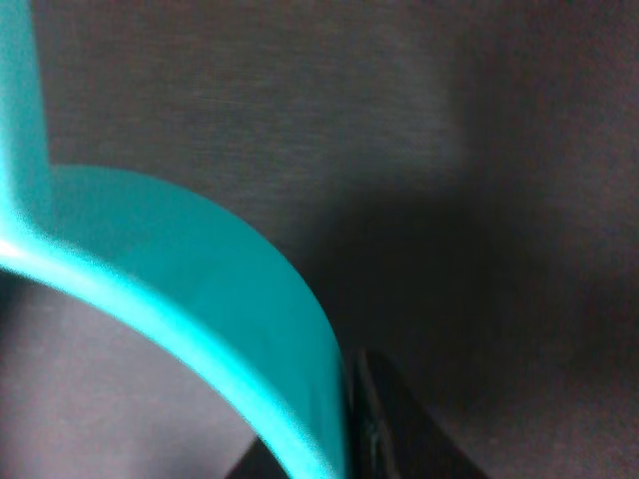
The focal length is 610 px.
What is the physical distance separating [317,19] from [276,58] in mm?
24

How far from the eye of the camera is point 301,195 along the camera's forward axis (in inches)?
10.76

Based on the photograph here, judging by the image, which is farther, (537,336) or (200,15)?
(537,336)

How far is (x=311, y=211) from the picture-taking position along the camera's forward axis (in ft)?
0.902

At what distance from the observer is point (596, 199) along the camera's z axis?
0.922 ft

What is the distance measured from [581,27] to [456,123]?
0.216 ft

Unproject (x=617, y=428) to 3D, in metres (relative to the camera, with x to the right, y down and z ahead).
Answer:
(0.148, 0.094, 0.306)

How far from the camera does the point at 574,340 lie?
0.295m

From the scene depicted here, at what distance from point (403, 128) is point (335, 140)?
0.031 metres

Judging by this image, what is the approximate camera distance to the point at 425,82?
0.266m

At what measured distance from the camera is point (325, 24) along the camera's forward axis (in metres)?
0.259

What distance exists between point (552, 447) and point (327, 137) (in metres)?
0.190

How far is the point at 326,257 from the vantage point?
0.280 metres

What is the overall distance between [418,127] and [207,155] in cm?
9.4

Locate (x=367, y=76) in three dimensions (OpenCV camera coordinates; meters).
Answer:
(0.020, -0.071, 0.264)

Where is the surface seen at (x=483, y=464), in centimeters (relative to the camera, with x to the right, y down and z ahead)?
(8.1, 11.2, 30.6)

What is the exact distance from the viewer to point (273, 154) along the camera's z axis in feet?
0.883

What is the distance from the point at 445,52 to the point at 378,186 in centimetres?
6.4

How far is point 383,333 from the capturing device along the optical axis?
289 mm

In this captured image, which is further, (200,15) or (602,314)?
(602,314)
